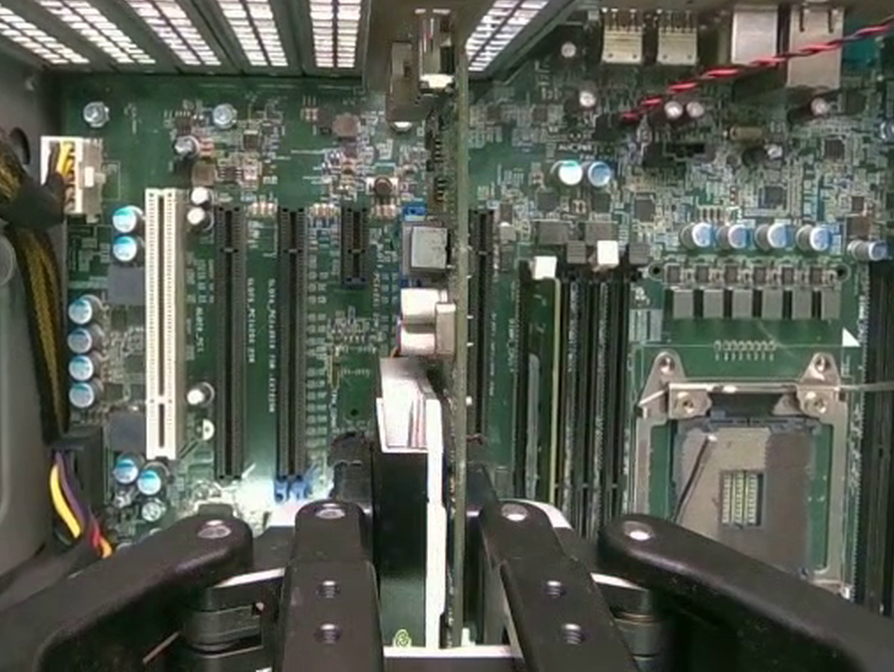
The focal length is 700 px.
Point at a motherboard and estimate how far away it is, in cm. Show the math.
Pixel: (674, 264)
Edges: (69, 303), (882, 322)
Size in pixels = √((882 - 69)² + (322 - 303)²) = 813 px
Real size ≈ 27.5 cm
Distance = focal length × real size / size in pixels = 700 × 27.5 / 813 = 23.7 cm
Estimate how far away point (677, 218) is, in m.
0.237
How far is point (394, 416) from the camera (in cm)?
12.6
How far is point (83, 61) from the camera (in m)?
0.211
